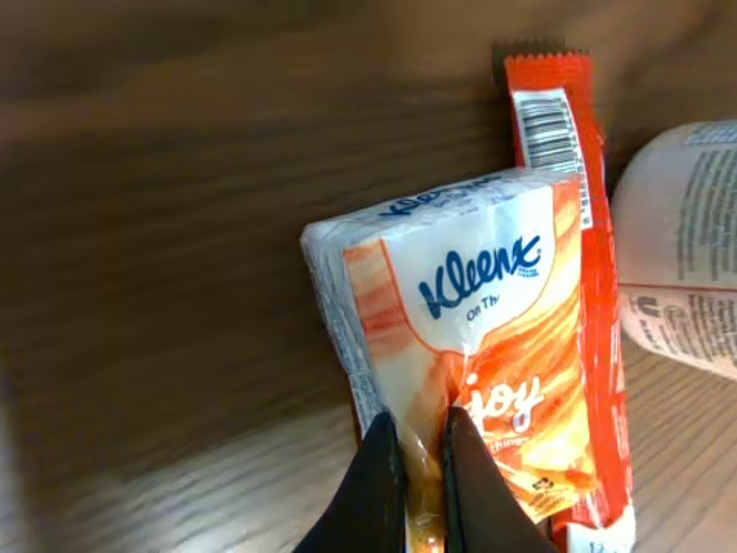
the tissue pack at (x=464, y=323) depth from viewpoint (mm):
83
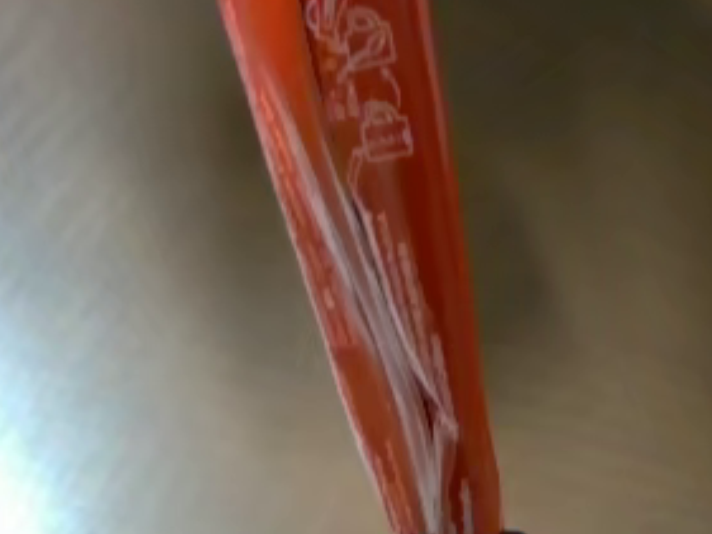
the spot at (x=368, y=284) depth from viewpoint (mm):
81
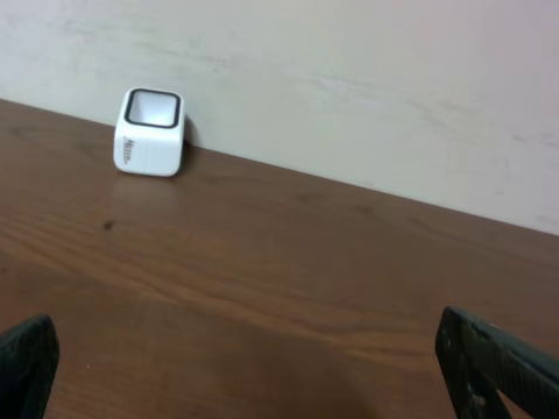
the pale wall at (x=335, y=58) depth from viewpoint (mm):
530
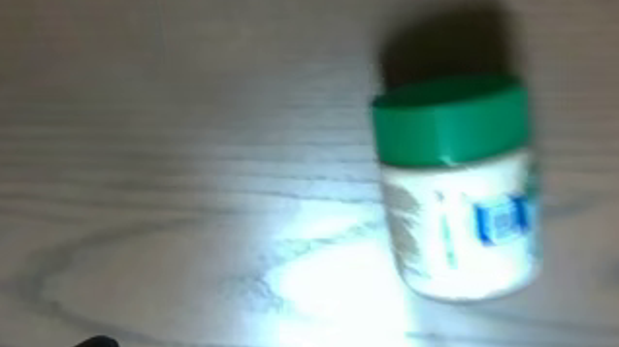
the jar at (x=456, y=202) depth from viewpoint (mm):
234
